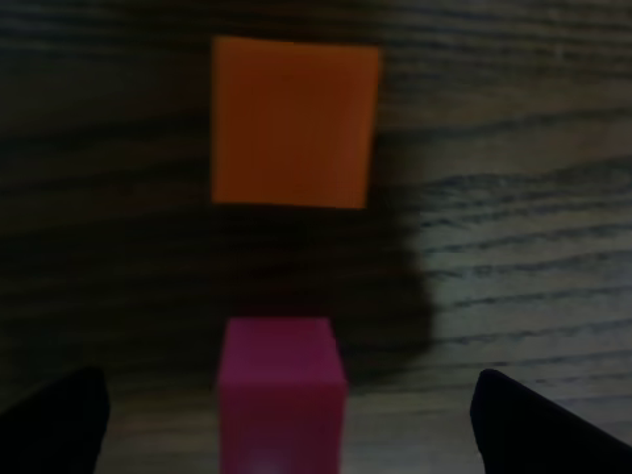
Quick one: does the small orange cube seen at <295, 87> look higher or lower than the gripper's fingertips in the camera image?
The small orange cube seen at <295, 87> is higher in the camera image.
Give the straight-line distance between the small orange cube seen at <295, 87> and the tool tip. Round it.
Around 7 centimeters, I'd say.
